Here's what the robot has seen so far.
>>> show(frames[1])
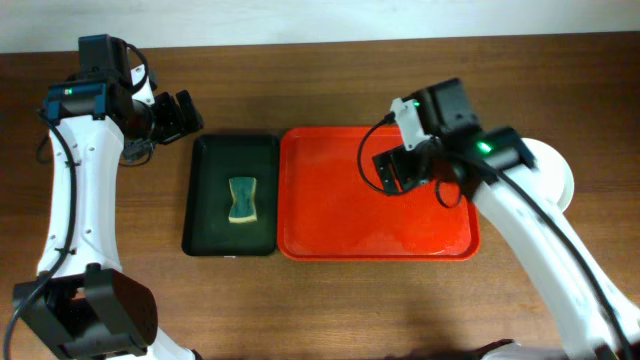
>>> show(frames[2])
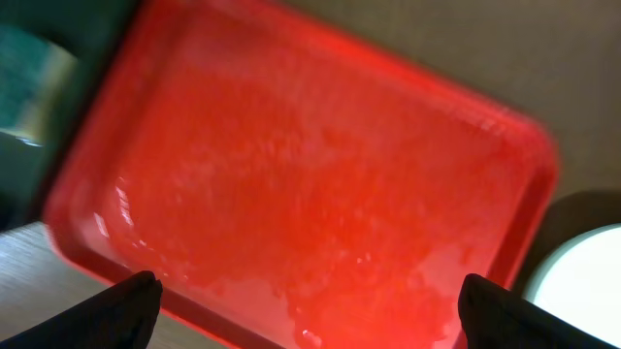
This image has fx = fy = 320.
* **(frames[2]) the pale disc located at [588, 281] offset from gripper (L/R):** 25.4cm right
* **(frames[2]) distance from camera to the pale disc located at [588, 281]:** 28.3cm
